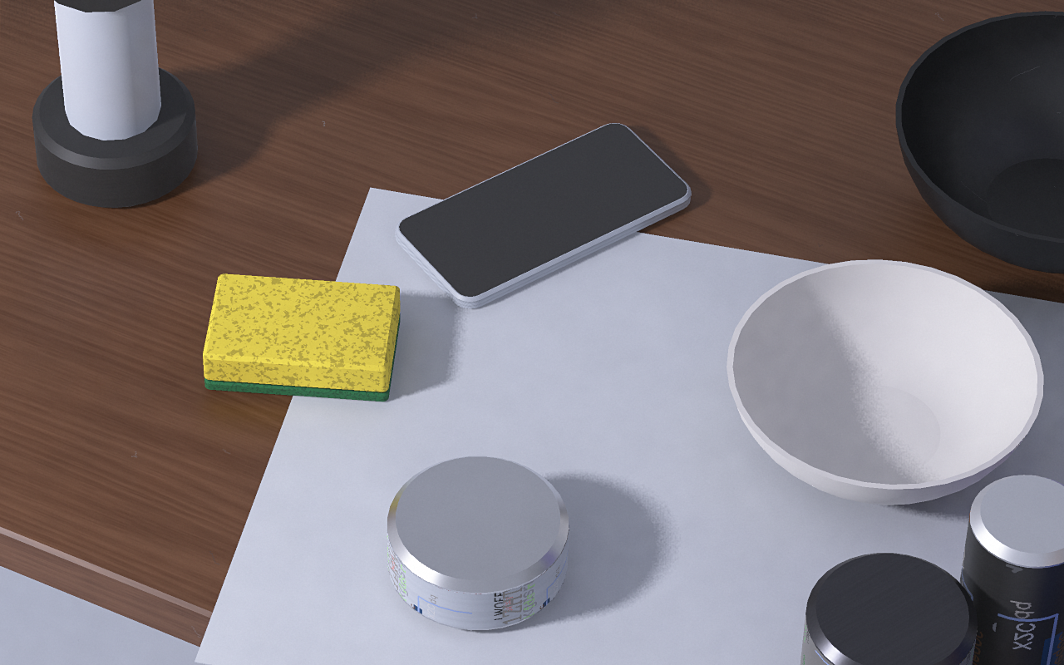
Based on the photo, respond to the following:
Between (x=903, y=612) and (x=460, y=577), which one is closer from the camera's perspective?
(x=903, y=612)

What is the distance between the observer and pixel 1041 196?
1955 mm

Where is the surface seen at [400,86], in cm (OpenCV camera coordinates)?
(-7.1, -13.2, 201.2)

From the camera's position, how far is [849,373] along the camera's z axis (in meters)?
1.862

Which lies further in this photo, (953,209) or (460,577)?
(953,209)

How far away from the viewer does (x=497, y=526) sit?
68.84 inches

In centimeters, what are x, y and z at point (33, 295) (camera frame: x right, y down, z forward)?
(-25.2, -1.9, 189.9)

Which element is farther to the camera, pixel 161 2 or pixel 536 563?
pixel 161 2

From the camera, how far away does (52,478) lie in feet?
5.949

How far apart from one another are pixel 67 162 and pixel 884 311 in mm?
424

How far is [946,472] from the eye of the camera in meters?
1.815

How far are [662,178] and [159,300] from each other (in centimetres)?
27.0

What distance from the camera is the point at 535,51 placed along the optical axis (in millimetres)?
2034

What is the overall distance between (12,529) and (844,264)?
42.7cm

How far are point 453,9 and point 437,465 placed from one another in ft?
1.215

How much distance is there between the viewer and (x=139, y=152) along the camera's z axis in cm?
192.3

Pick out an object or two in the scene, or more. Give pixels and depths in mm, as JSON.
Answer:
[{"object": "can", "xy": [477, 543], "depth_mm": 1741}, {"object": "sponge", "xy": [302, 337], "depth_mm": 1846}]

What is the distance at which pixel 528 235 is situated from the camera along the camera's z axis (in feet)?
6.305
